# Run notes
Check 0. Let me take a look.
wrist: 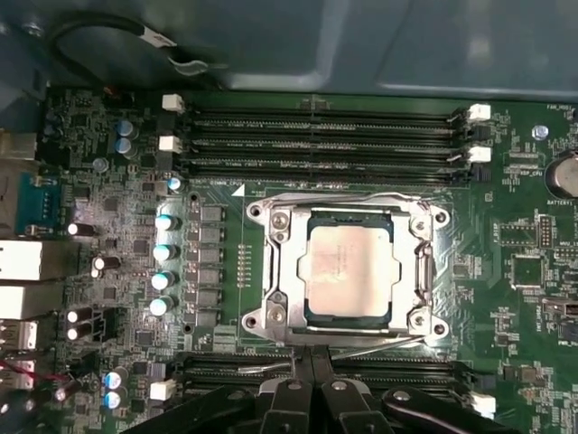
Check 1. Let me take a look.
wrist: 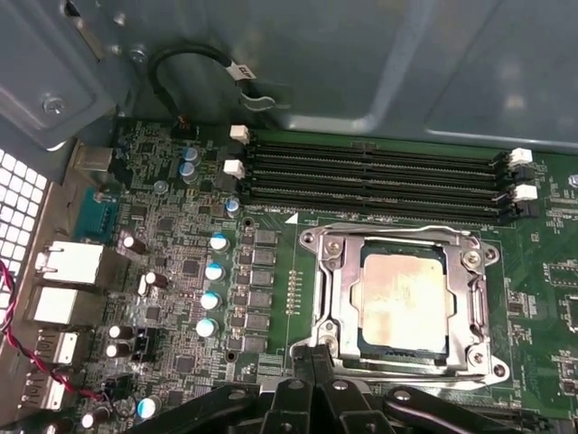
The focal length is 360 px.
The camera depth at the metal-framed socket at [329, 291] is 6.8 in.
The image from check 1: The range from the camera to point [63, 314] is 5.8 in.
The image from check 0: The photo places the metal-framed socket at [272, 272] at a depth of 7.0 in.
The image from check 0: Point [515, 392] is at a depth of 7.0 in.
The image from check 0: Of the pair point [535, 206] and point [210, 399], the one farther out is point [535, 206].
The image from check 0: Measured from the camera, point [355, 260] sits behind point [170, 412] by 3.2 in.
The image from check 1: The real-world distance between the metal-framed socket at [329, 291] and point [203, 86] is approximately 4.6 in.
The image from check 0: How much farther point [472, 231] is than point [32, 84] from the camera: 1.5 in.
